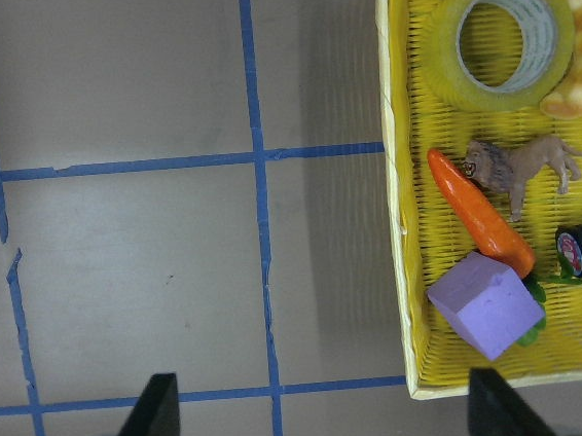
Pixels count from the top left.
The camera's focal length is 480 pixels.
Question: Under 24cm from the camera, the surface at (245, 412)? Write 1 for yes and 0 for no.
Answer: 0

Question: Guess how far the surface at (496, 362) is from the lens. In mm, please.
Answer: 435mm

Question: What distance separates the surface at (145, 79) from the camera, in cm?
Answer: 42.2cm

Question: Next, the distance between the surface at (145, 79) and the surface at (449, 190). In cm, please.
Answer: 28.8cm

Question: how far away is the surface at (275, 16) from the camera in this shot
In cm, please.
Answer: 41.6cm

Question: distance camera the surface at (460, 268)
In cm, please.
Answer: 44.1cm

